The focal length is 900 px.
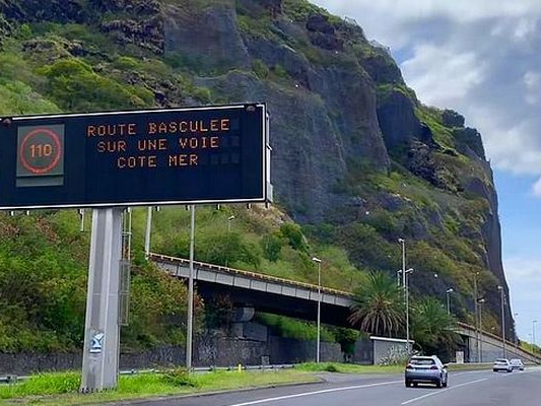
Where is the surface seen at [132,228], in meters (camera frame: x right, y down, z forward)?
(-11.80, 2.21, 77.31)

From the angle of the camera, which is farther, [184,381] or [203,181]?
[184,381]

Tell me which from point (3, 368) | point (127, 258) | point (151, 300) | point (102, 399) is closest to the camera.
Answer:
point (102, 399)

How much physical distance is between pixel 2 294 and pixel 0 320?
266cm

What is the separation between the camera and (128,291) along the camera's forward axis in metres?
28.9

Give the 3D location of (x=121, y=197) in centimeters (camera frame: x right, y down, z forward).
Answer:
(-446, -17, 2705)

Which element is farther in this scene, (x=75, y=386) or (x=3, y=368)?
(x=3, y=368)

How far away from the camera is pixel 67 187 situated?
27485 mm

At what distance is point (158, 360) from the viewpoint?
58.2 m

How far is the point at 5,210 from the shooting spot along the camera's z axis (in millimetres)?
28151

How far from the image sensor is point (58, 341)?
48214mm

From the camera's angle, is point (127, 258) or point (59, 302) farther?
point (59, 302)

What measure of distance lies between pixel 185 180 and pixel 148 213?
3173cm

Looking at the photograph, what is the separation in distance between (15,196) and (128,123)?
166 inches

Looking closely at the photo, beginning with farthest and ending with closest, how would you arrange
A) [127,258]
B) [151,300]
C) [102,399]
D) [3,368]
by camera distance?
[151,300], [3,368], [127,258], [102,399]

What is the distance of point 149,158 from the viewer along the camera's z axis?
26.8 metres

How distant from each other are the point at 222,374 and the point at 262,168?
1885cm

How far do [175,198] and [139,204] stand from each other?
1247mm

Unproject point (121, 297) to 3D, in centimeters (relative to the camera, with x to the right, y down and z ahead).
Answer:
(-473, 301, 2870)

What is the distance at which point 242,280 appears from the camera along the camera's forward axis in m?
77.5

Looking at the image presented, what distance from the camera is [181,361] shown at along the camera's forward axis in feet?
203

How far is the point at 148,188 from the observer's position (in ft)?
87.8

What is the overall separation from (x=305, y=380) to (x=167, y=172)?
2004 cm
